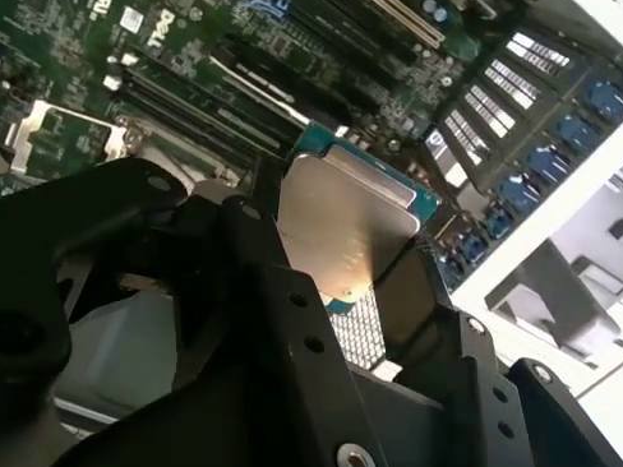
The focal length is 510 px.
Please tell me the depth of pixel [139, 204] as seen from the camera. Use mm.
Pixel [139, 204] sits about 97 mm away.
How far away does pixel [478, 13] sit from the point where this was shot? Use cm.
The depth is 29.1 cm.
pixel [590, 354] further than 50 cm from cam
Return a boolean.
False
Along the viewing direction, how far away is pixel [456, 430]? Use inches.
Maybe 3.3 in.
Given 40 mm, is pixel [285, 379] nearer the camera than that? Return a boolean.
False
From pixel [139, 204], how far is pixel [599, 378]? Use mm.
About 614 mm, straight-line.
